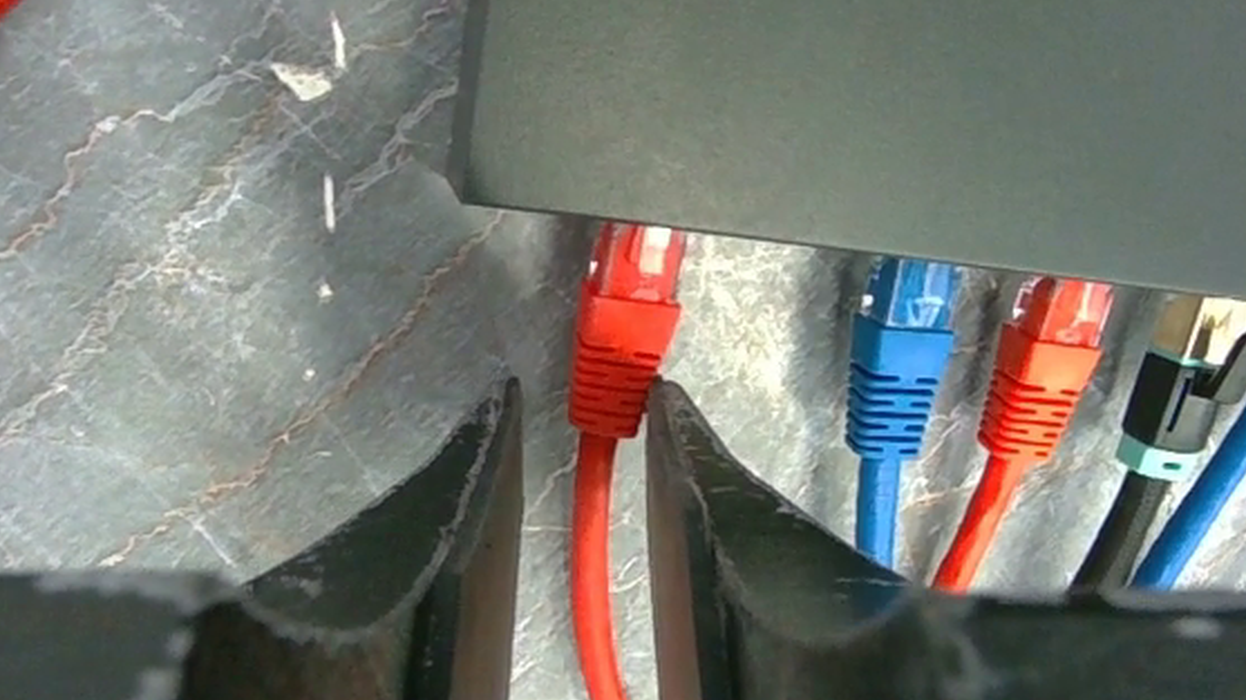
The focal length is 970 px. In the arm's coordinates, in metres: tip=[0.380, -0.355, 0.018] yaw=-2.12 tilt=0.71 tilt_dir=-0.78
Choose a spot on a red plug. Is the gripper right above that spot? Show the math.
Red plug: pixel (631, 309)
Spot straight below the gripper: (584, 405)
Gap right in the picture ≈ 0.005 m
Gap up in the picture ≈ 0.016 m
Picture right, in the arm's axes = (cos(yaw), sin(yaw)) = (cos(-2.12), sin(-2.12)) = (-0.522, -0.853)
Picture up, in the arm's axes = (-sin(yaw), cos(yaw)) = (0.853, -0.522)
Move = gap right · picture right + gap up · picture up = 0.005 · (-0.522, -0.853) + 0.016 · (0.853, -0.522) = (0.011, -0.013) m
Target = tip + move = (0.380, -0.355) + (0.011, -0.013) = (0.391, -0.368) m
Length of the move = √(0.011² + (-0.013)²) = 0.017 m
Lined up (within 0.02 m)? 0.017 < 0.02, so yes
